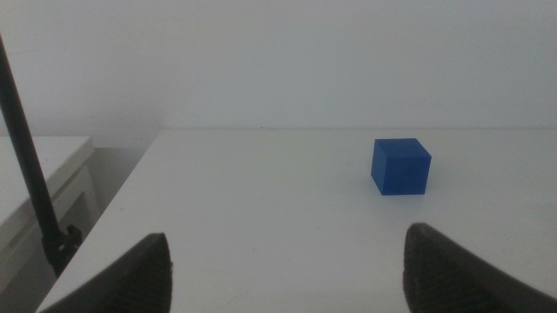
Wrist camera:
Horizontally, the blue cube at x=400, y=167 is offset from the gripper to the right.
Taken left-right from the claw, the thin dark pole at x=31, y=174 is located 27 cm to the left.
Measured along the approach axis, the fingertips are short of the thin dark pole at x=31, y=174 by 30 cm.
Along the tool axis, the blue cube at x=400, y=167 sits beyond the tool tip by 31 cm.
